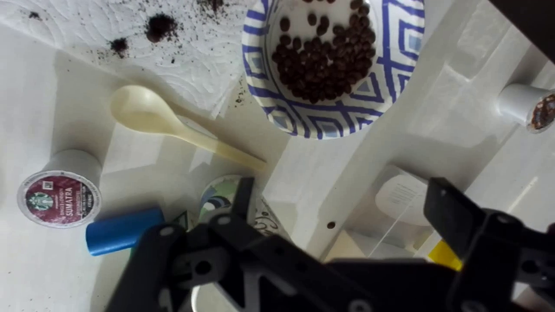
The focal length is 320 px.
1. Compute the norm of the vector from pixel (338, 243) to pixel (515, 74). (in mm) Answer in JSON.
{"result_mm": 273}
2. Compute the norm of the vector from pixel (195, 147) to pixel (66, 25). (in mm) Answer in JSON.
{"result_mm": 126}
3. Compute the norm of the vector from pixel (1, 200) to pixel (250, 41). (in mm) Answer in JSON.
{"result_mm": 237}
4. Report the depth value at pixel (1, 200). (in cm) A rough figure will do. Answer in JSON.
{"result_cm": 26}
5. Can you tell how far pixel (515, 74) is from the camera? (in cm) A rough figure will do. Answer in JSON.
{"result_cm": 35}
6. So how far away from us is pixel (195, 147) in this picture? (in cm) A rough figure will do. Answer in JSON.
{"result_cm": 28}
